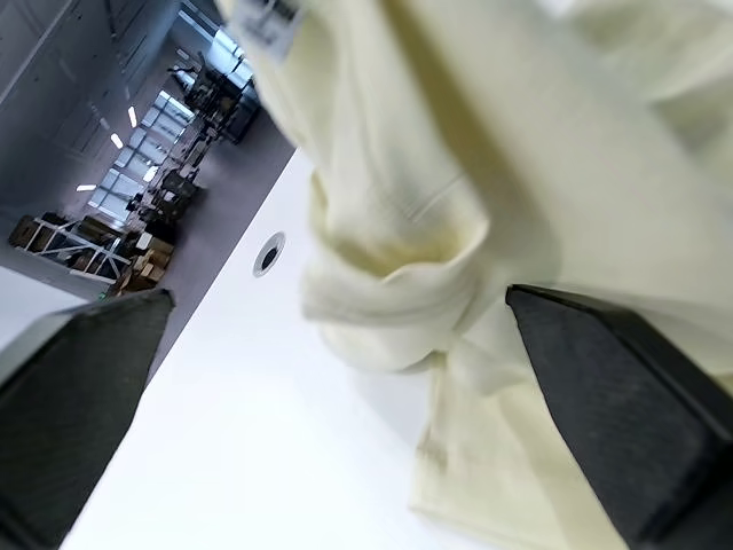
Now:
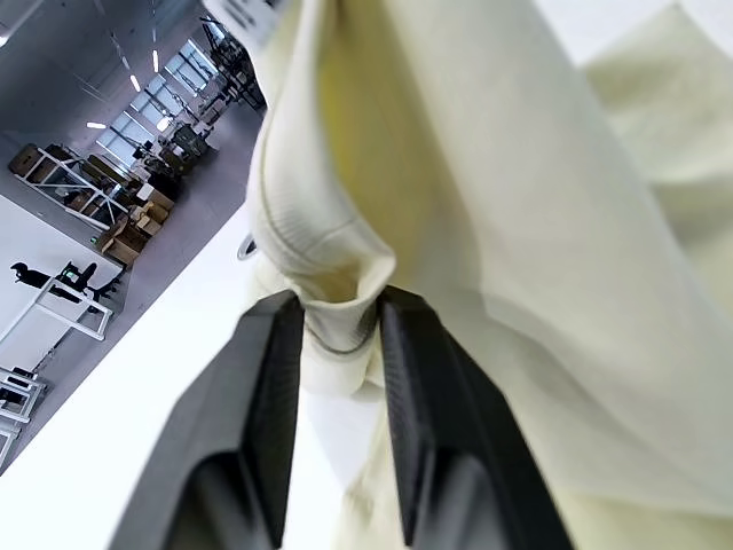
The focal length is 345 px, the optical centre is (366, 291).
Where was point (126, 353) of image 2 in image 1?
[162, 388]
